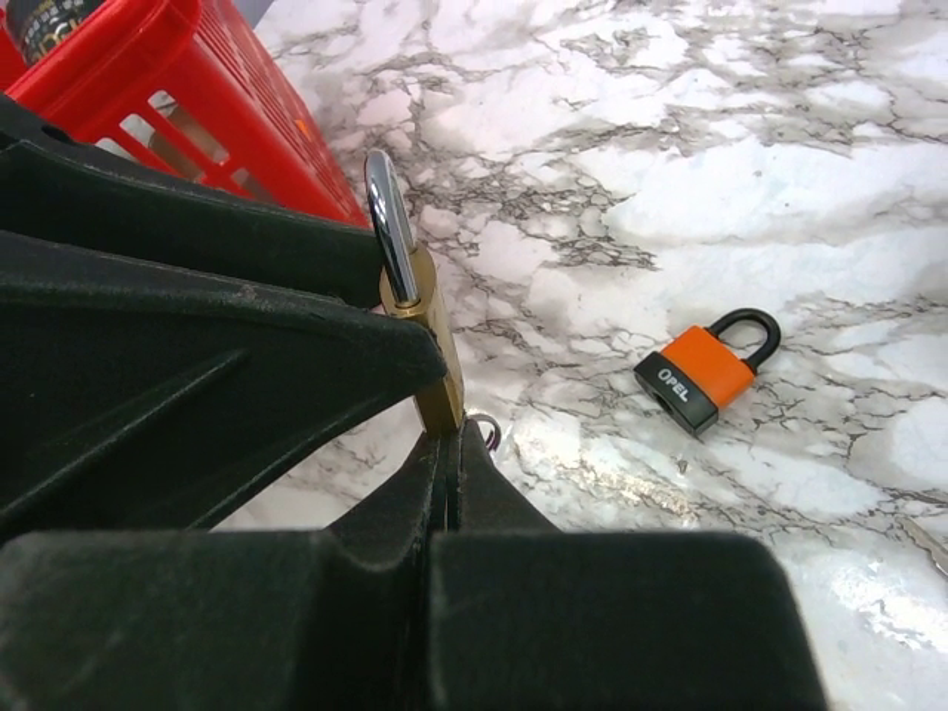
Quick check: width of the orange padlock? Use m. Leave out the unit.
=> 0.042
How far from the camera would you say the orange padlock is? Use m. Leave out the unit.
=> 0.289
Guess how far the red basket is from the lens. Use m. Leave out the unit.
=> 0.220
